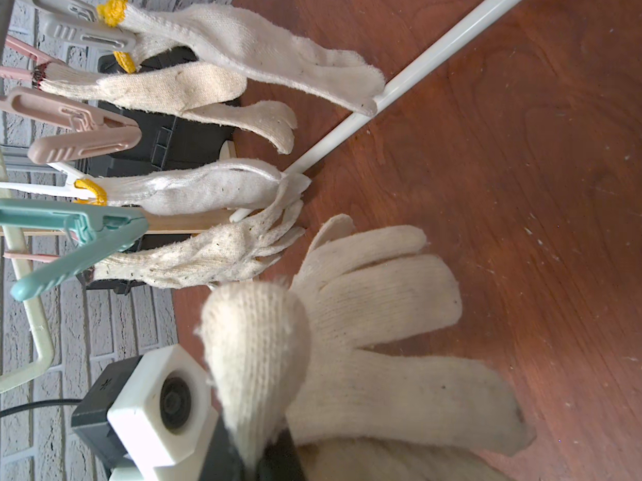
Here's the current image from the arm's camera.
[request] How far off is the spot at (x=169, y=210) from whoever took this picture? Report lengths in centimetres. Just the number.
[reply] 28.3
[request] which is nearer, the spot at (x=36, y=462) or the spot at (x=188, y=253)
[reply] spot at (x=188, y=253)
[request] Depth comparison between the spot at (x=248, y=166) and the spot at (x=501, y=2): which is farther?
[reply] spot at (x=248, y=166)
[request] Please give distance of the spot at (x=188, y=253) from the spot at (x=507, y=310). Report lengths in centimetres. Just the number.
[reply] 22.4
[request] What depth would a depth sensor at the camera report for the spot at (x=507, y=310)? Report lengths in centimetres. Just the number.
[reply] 24.9
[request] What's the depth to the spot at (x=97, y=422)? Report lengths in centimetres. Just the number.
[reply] 15.4
